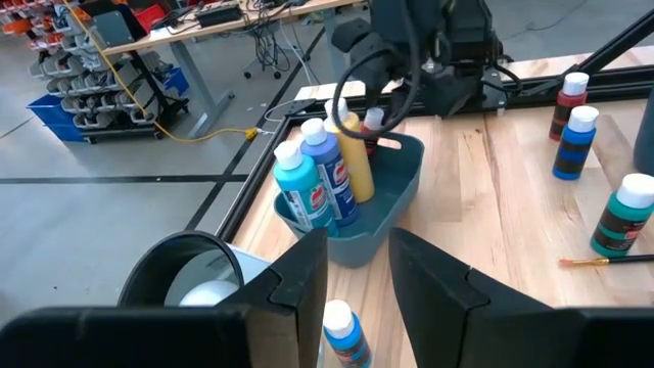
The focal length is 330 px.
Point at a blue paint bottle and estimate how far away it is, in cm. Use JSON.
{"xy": [579, 129], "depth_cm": 40.3}
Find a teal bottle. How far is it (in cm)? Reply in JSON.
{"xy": [629, 208], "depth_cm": 31.9}
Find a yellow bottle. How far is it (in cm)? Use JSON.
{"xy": [353, 146], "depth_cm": 43.5}
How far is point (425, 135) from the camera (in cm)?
60.2
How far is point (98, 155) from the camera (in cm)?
286.1
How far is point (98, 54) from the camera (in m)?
2.32
